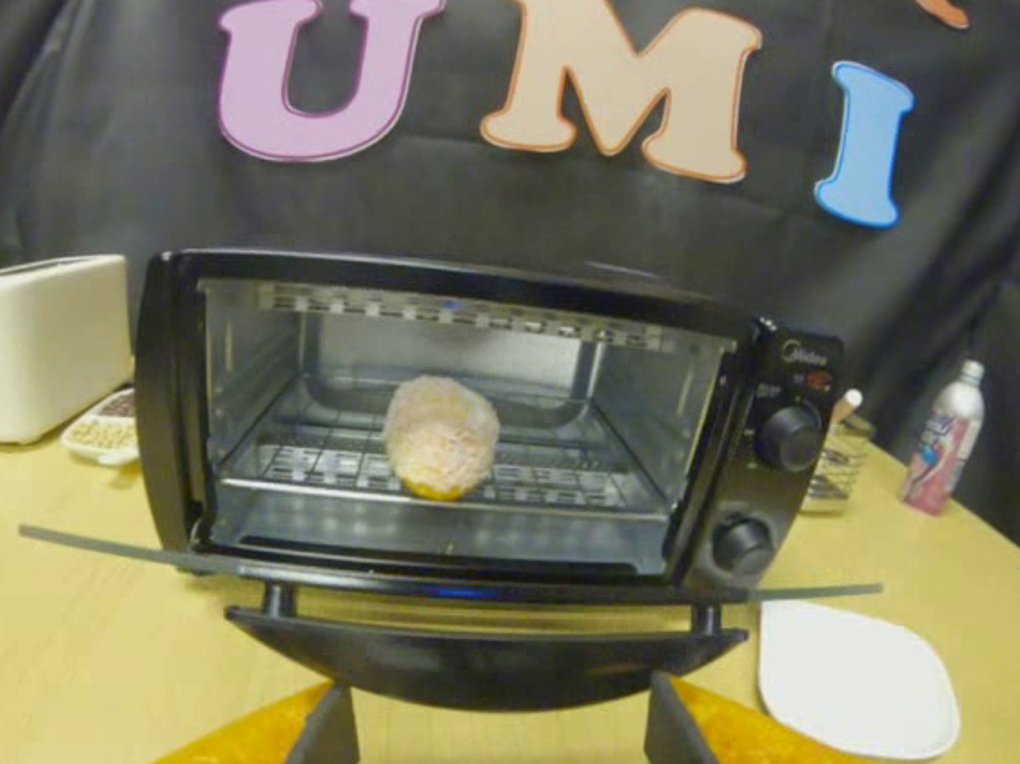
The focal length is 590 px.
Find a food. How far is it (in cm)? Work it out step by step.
Location: (436, 416)
Edge pixels: (385, 430), (496, 447)
Apparent size = sqrt((496 - 385)**2 + (447 - 430)**2) = 112 px
Actual size ~ 5.5 cm
Distance from the camera = focal length * actual size / apparent size = 590 * 5.5 / 112 = 29.0 cm
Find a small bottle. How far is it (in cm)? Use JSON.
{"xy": [953, 425], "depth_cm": 49.5}
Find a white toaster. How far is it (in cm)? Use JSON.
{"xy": [33, 343], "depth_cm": 37.1}
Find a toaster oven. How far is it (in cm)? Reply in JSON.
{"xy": [654, 394], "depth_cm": 35.8}
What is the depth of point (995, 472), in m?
0.818
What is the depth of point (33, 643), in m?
0.218
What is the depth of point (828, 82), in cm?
57.9
